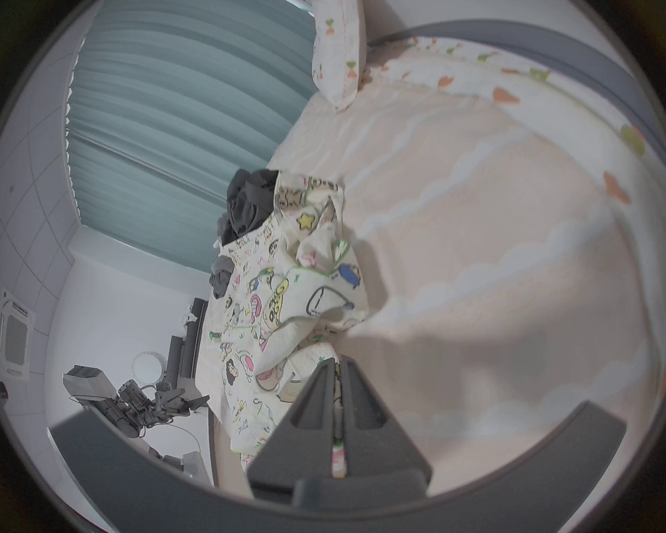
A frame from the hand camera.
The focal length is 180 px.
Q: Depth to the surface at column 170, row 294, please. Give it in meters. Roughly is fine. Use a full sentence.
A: The camera is separated from the surface at column 170, row 294 by 2.06 meters.
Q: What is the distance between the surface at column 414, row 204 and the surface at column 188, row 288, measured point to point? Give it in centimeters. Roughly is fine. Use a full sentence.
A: The actual distance between the surface at column 414, row 204 and the surface at column 188, row 288 is close to 318 centimeters.
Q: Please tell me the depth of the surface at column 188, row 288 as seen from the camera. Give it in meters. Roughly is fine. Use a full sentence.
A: The distance from the camera to the surface at column 188, row 288 is 2.31 meters.
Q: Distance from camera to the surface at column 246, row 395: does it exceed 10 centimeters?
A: Yes
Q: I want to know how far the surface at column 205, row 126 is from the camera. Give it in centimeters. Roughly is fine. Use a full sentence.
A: The surface at column 205, row 126 lies at roughly 99 centimeters from the camera.
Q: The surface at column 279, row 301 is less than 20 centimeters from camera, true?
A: Yes
